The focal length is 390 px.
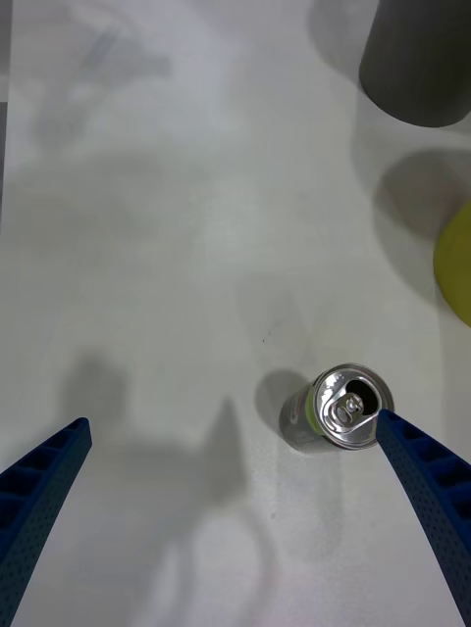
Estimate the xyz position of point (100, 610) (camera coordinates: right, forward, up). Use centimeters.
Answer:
(-9.2, 26.7, -20.7)

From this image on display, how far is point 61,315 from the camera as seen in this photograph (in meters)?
0.338

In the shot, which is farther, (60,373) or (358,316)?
(358,316)

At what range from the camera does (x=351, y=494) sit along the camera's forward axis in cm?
31.1

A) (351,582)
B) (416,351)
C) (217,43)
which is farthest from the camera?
(217,43)

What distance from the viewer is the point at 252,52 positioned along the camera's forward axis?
48.3 centimetres

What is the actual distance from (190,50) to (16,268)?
0.345 meters

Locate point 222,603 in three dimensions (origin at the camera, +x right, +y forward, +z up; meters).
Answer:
(-0.007, 0.275, -0.208)

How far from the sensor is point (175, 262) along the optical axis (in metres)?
0.367

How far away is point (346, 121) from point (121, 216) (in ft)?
0.954

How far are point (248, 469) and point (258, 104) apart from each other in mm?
401

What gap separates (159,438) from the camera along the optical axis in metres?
0.310

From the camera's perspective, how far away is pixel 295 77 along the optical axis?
0.475 metres

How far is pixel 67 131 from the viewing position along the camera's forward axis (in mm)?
411

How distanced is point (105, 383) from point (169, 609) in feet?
0.565

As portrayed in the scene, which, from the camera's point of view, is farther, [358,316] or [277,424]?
[358,316]

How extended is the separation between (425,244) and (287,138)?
193 mm

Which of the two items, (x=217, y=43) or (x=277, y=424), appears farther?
(x=217, y=43)

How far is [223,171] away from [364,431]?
0.300 m

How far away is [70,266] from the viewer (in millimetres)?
355

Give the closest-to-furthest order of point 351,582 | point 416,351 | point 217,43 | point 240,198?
1. point 351,582
2. point 416,351
3. point 240,198
4. point 217,43

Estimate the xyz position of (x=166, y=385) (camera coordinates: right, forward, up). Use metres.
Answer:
(-0.055, 0.325, -0.058)

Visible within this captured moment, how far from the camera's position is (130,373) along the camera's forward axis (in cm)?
32.6
